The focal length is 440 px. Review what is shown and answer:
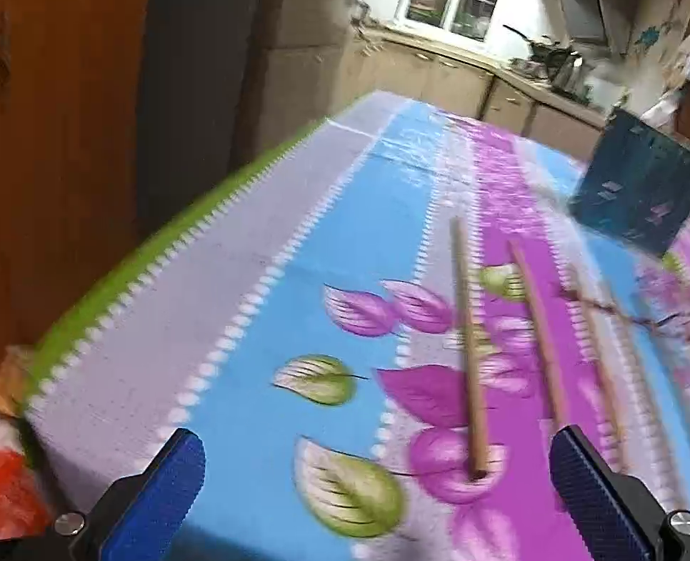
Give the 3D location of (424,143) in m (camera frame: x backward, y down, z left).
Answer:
(-0.542, -0.177, -0.100)

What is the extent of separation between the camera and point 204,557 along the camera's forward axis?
0.414 ft

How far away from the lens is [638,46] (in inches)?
66.36

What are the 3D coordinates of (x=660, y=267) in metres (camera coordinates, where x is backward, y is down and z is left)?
(-0.424, -0.020, -0.371)

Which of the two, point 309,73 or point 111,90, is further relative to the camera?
point 309,73

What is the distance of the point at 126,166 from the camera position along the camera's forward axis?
0.867 metres

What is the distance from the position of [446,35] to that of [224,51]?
301.1 cm

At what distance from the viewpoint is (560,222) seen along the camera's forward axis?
436mm

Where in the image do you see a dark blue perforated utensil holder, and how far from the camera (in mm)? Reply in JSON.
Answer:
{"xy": [641, 186], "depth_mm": 398}

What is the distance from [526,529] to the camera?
148 mm

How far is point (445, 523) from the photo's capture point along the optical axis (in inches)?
5.81

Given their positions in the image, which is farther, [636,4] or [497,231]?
[636,4]

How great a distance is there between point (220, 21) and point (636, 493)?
38.42 inches

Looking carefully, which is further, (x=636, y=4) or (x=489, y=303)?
(x=636, y=4)

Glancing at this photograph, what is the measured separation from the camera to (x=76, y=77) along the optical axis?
596 millimetres

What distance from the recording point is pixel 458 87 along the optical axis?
2.913 metres

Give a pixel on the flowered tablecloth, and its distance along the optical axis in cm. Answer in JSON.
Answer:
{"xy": [263, 332], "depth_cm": 21.4}

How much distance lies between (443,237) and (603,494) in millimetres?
275

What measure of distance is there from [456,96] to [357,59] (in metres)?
1.254
